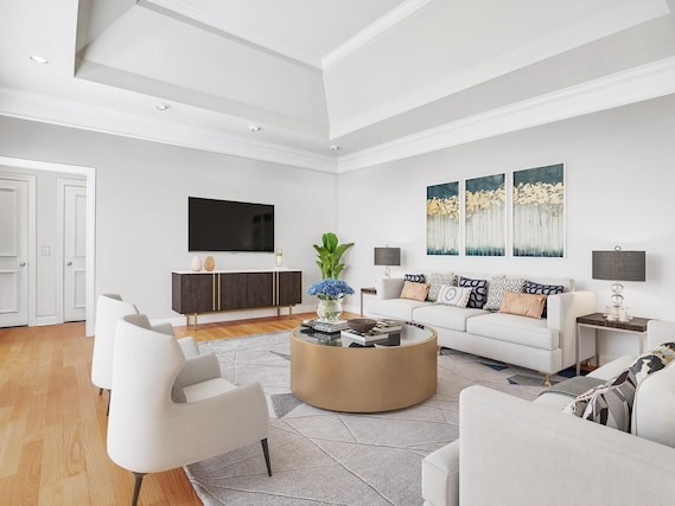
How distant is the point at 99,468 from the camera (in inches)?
82.9

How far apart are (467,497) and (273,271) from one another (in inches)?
205

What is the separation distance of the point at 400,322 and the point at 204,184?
12.8 feet

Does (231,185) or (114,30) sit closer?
(114,30)

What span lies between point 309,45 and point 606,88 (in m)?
3.10

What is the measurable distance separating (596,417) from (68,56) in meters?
4.65

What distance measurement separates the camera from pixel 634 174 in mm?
3798

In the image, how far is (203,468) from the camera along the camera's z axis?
2.10m

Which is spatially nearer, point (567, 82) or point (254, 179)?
point (567, 82)

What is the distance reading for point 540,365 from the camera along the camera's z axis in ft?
11.2

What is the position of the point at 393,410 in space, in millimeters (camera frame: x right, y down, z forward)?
(393, 1112, 2784)

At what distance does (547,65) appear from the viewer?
359 centimetres

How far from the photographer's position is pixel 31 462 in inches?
84.6

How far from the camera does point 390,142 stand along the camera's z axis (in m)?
6.16

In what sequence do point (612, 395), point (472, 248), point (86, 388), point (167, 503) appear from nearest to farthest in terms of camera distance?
point (612, 395)
point (167, 503)
point (86, 388)
point (472, 248)

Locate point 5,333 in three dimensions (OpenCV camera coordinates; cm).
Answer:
(-441, 107, 529)

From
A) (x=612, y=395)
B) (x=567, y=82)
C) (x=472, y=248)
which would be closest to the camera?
(x=612, y=395)

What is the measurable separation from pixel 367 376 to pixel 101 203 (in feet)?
14.1

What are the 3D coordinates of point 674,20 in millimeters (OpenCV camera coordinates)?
(2488, -1717, 2901)

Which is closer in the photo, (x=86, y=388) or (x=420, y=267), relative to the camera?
(x=86, y=388)

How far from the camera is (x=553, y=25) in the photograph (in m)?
3.30

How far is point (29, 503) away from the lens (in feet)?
5.96

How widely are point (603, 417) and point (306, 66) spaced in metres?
4.67
